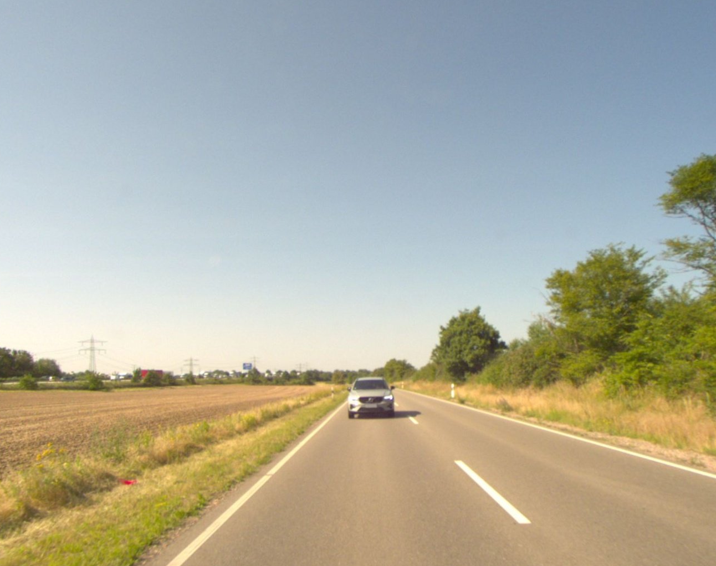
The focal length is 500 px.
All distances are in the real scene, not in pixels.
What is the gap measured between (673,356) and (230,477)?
1513cm

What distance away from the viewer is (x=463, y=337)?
46838 mm

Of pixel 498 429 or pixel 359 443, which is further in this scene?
pixel 498 429

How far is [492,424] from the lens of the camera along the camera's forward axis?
53.2ft

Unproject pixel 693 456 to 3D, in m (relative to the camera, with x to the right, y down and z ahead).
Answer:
(6.54, 3.34, 9.21)

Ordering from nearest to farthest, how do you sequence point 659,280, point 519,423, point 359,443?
point 359,443, point 519,423, point 659,280

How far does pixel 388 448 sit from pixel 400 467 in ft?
7.85

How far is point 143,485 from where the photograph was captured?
811 centimetres

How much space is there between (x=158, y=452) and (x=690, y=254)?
13.6 meters

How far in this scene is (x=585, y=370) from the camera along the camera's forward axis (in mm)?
21131

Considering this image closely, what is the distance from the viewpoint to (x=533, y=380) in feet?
87.1

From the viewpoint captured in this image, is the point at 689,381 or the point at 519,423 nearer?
the point at 689,381

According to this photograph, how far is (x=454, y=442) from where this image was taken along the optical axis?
1207 centimetres

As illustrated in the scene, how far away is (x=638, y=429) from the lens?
38.5ft

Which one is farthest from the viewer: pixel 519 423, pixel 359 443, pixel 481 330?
pixel 481 330

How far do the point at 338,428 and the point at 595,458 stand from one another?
9.35 meters

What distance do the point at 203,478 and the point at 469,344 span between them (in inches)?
1564

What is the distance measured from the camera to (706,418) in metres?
12.2

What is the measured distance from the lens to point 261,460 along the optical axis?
394 inches

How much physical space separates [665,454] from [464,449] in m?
4.04

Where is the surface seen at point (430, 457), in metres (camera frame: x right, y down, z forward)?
(1.53, 3.60, 9.95)

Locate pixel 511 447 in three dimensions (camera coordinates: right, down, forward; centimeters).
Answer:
(348, 369, 1079)

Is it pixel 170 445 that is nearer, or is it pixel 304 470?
pixel 304 470
